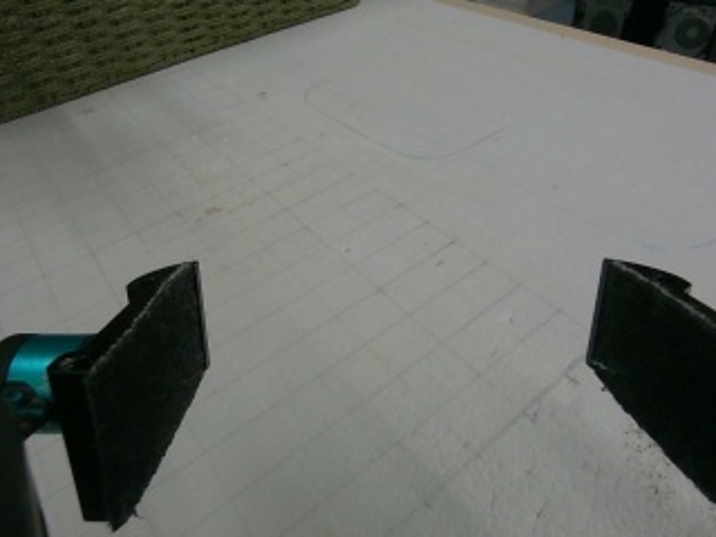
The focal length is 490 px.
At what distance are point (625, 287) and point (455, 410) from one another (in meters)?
0.096

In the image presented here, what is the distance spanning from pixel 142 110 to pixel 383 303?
0.874 feet

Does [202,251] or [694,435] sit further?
[202,251]

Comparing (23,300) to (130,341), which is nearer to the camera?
(130,341)

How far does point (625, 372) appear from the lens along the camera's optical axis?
0.091 meters

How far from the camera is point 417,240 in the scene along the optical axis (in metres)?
0.239

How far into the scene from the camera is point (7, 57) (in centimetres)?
34.3

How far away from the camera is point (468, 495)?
0.151m

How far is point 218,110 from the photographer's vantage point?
0.354 metres

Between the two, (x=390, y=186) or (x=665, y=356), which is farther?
(x=390, y=186)

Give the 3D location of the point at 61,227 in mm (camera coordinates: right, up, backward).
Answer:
(-165, 23, -265)

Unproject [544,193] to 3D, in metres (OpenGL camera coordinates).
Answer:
(0.098, 0.040, -0.259)

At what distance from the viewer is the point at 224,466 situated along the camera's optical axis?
0.162m

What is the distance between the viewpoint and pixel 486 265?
223 mm

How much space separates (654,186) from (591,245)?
6.3 cm

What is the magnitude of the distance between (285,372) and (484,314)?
0.277 feet

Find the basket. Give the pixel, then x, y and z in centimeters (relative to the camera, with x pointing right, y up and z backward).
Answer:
(99, 45), at (-20.4, 17.6, -37.6)

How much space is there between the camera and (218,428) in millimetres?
172
